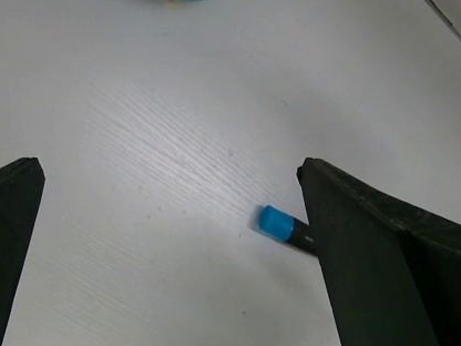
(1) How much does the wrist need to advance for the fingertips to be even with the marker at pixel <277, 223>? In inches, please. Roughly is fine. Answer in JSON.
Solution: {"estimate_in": 4}
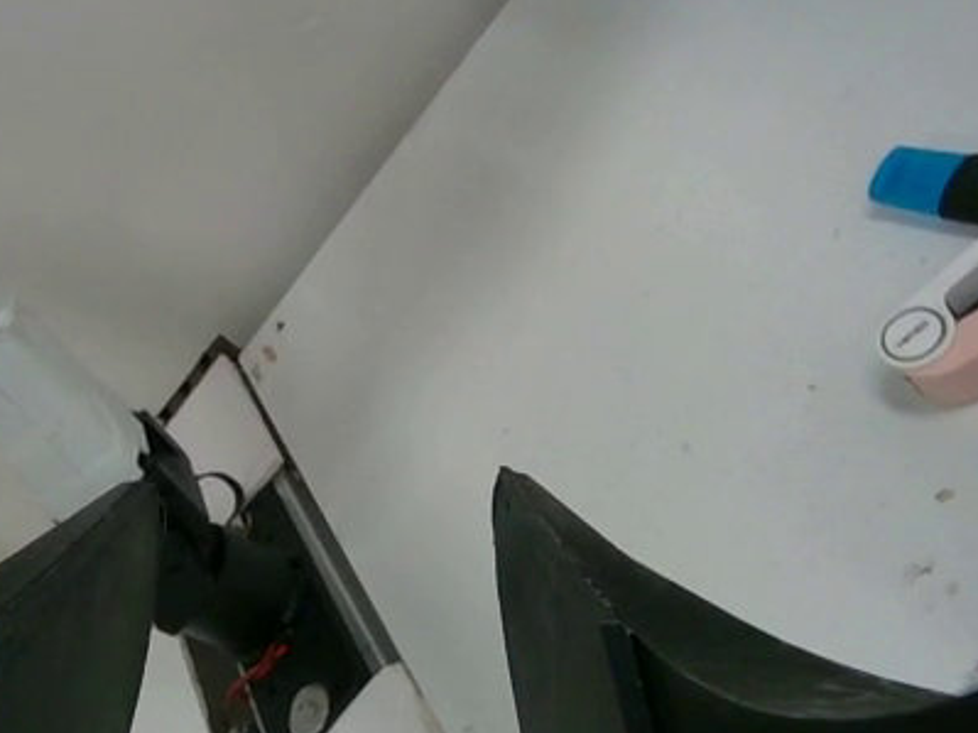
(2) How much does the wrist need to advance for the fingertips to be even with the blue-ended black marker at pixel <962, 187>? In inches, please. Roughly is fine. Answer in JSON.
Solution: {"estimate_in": 8}
